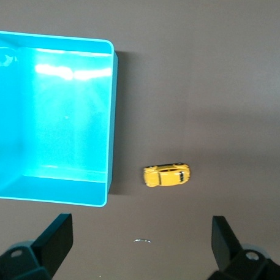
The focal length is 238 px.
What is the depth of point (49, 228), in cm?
12.9
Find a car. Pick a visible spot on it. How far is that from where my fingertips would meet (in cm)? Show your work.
Where the fingertips would meet: pixel (142, 229), depth ≈ 16.4 cm
Car: pixel (167, 175), depth ≈ 53.7 cm
Forward = object depth − fingertip depth = 53.7 − 16.4 = 37.3 cm
Right of the fingertips ≈ 3.3 cm
Down from the fingertips ≈ 2.0 cm
Straight-line distance = √(forward² + right² + down²) = √(37.3² + 3.3² + 2.0²) = 37.5 cm
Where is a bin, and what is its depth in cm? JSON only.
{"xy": [52, 125], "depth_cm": 55.0}
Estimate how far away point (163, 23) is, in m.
0.503
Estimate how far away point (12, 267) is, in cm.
9.4
